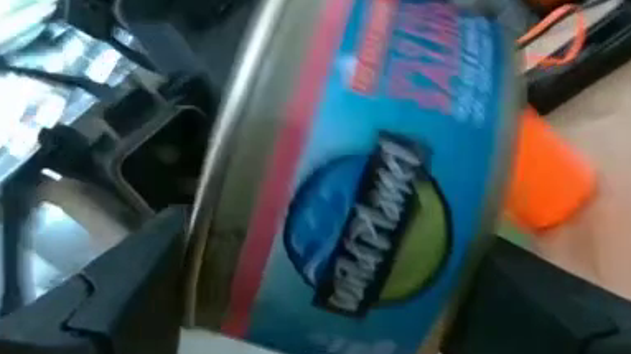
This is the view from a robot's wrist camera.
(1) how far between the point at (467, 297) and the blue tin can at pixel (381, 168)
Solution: It comes to 2.4 cm.
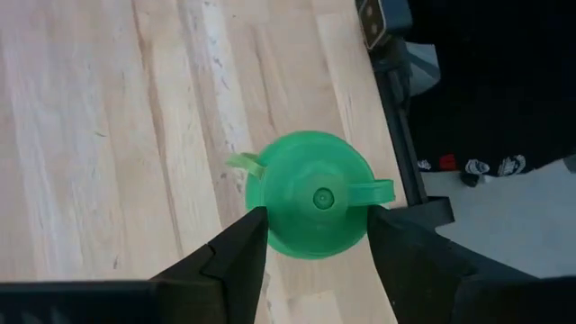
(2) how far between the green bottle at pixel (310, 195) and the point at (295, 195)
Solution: It comes to 0.5 cm.
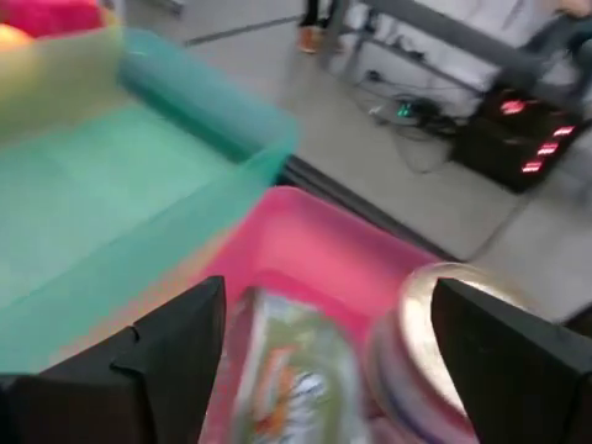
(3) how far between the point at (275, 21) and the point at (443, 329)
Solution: It comes to 319.9 cm.
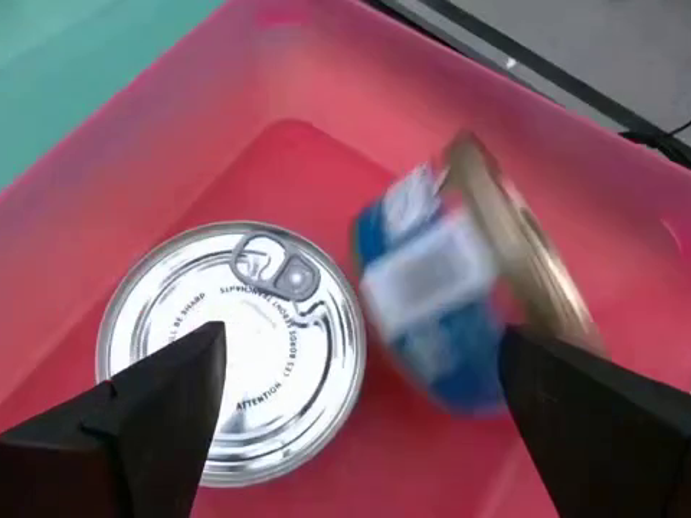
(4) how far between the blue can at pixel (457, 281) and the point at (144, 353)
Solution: It comes to 9.8 cm.
